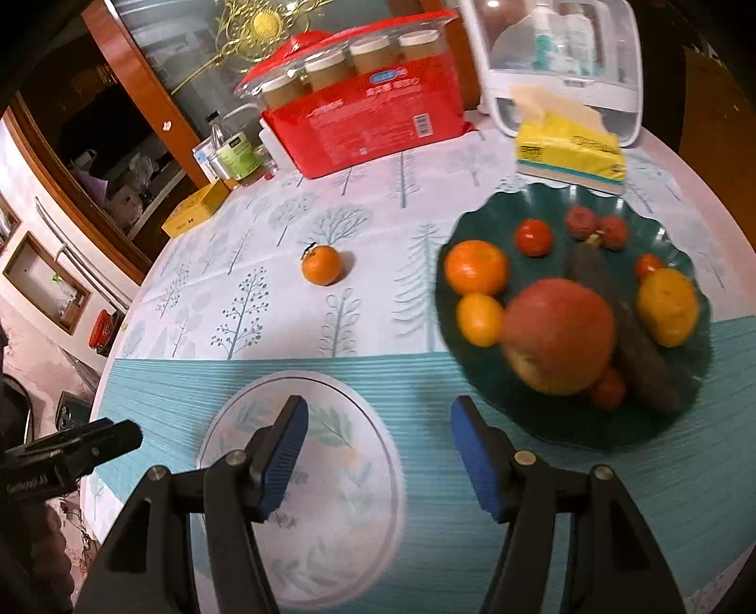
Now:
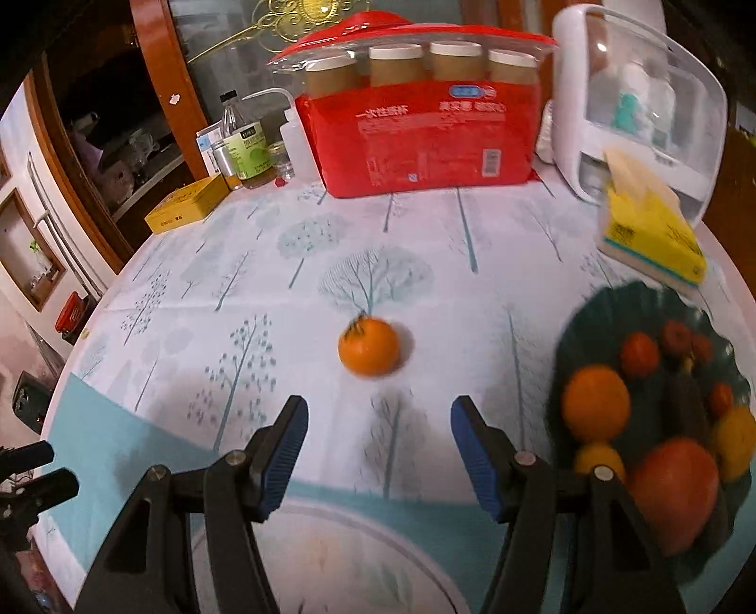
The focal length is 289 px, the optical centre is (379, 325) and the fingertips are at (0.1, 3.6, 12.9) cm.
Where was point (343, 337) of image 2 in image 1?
[303, 260]
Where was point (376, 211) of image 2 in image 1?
[338, 182]
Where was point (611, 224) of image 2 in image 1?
[519, 147]
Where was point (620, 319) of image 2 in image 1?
[517, 213]
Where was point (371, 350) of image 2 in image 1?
[321, 264]
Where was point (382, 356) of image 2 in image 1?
[329, 268]
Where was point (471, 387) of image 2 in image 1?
[392, 280]
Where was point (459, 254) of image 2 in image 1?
[394, 198]
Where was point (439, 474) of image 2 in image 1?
[369, 336]
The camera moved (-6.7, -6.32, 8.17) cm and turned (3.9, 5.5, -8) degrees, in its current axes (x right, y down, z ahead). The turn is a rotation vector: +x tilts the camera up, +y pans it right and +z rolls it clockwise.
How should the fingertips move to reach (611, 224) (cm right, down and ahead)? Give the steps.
Same point in image 1: (519, 147)
Lens distortion: too large to triangulate
Depth ~ 19.9 cm
Right of the camera ~ 22.5 cm
Down from the camera ~ -9.8 cm
Offset = (right, down, depth) - fingertips = (22.5, -9.8, 19.9) - (0.1, 3.6, 12.9) = (22.4, -13.4, 7.0) cm
Between the fingers? no
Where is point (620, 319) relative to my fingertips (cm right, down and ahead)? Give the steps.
Same point in image 1: (517, 213)
Lens distortion: too large to triangulate
Depth ~ 16.4 cm
Right of the camera ~ 18.5 cm
Down from the camera ~ -0.5 cm
Offset = (right, down, depth) - fingertips = (18.5, -0.5, 16.4) - (0.1, 3.6, 12.9) = (18.4, -4.1, 3.5) cm
Between the fingers? no
